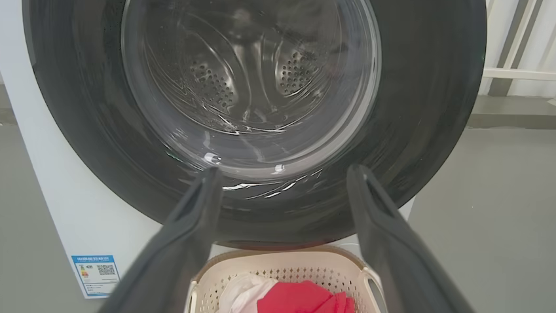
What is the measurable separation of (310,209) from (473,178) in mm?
864

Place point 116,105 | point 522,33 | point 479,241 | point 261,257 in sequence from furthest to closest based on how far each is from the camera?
point 522,33 > point 479,241 > point 261,257 > point 116,105

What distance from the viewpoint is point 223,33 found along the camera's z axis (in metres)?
0.422

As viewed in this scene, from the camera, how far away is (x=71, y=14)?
34.0 centimetres

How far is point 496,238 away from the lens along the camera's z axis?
32.58 inches

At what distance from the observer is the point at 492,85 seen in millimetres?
1647

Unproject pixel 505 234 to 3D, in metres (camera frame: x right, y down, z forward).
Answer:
(0.621, 0.213, 0.842)

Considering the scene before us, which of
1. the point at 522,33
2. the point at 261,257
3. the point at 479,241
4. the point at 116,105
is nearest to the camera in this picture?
the point at 116,105

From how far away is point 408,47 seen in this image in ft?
1.216

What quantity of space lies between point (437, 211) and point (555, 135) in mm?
979

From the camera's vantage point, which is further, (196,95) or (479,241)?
(479,241)

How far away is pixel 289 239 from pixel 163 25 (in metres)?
0.347

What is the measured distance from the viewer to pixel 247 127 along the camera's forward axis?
1.617 feet

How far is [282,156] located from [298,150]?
26 millimetres

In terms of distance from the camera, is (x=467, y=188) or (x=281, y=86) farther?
(x=467, y=188)

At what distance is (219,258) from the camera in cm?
54.6

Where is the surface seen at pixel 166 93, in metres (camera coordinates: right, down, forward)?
(-0.158, -0.089, 0.454)

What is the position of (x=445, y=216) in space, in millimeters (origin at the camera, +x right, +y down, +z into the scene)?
(485, 174, 902)

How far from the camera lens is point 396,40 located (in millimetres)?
372

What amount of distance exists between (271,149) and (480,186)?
883mm

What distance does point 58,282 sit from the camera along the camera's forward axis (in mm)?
655

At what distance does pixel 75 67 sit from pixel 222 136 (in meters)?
0.209

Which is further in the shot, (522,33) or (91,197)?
(522,33)
